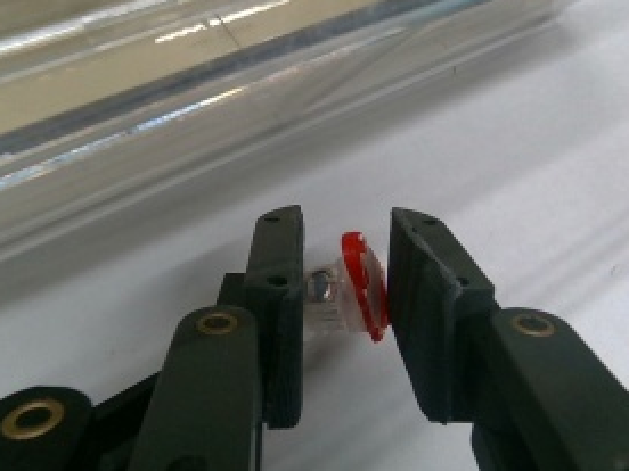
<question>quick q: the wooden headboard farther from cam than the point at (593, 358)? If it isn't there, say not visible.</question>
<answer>not visible</answer>
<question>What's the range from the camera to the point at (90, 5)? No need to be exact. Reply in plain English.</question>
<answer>Looks like 155 millimeters.</answer>
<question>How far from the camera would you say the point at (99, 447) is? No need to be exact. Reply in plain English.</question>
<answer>The depth is 60 millimeters.</answer>
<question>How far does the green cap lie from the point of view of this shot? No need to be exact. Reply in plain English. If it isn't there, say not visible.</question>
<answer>not visible</answer>
